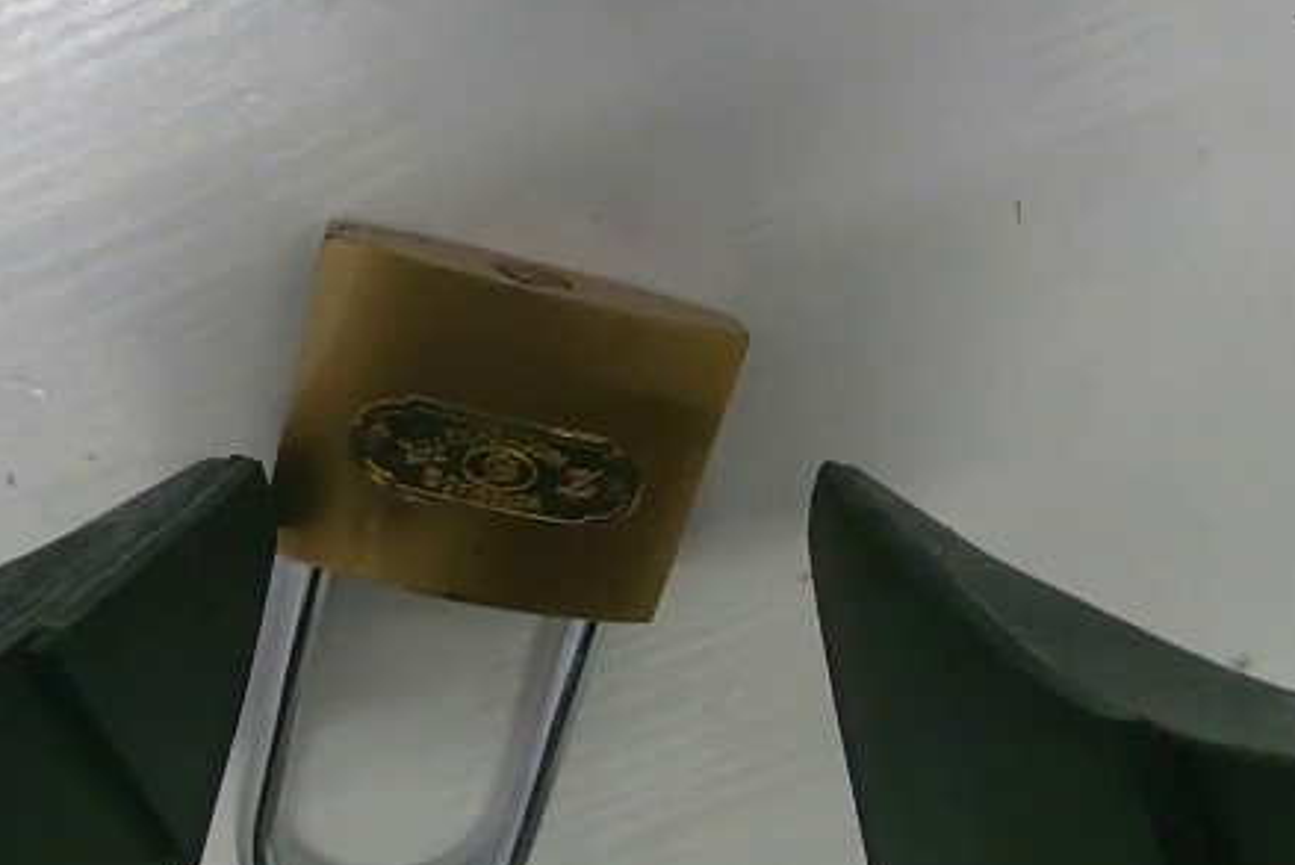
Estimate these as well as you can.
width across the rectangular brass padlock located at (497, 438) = 0.056 m
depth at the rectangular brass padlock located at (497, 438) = 0.154 m
